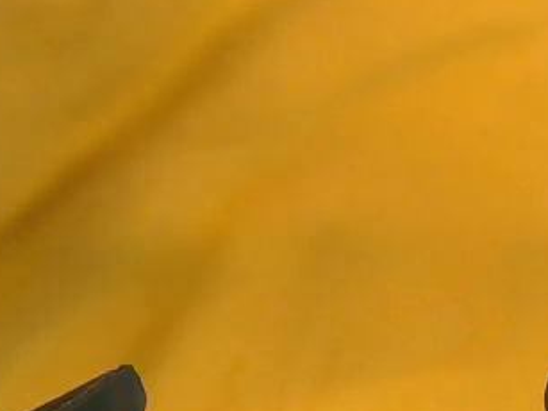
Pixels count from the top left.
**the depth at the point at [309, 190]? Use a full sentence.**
Measured from the camera, the point at [309, 190] is 22.6 centimeters away.

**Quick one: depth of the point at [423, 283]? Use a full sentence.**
From the lens, the point at [423, 283] is about 25.5 centimeters away.

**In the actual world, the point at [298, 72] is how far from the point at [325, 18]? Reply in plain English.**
Straight-line distance, the point at [298, 72] to the point at [325, 18]: 1.7 centimeters.

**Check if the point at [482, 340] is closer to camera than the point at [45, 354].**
No.

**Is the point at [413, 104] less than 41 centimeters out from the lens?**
Yes.

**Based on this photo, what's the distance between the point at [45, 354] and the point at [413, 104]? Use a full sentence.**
The real-world distance between the point at [45, 354] and the point at [413, 104] is approximately 13.7 centimeters.

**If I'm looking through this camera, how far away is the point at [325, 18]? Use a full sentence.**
The range from the camera to the point at [325, 18] is 21.4 centimeters.

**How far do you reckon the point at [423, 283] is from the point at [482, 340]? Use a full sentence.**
Going straight from the point at [423, 283] to the point at [482, 340] covers 4.5 centimeters.

